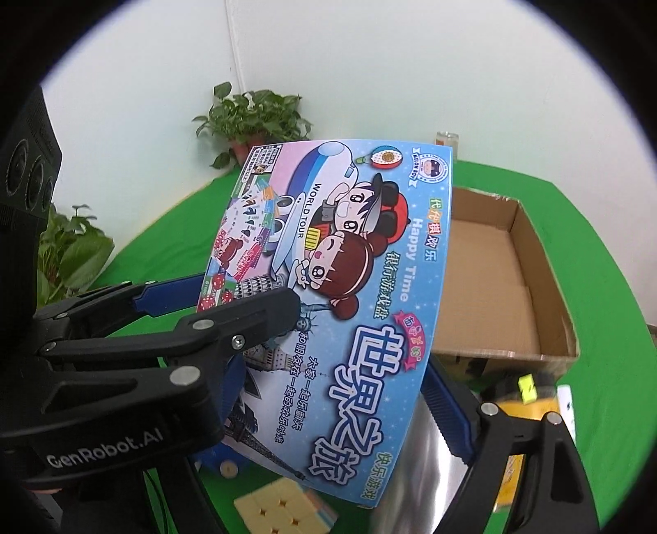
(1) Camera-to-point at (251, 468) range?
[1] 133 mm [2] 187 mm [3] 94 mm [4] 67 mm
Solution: [2] 187 mm
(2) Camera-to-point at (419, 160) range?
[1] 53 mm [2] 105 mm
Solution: [2] 105 mm
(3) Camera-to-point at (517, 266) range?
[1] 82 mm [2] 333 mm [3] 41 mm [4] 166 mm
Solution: [2] 333 mm
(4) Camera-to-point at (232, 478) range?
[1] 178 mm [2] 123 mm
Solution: [1] 178 mm
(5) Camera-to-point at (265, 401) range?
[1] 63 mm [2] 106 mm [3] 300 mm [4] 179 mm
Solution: [2] 106 mm
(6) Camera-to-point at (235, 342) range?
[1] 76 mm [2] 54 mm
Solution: [1] 76 mm
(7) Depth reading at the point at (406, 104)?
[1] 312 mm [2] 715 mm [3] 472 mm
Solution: [2] 715 mm
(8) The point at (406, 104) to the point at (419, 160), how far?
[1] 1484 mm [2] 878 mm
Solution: [2] 878 mm
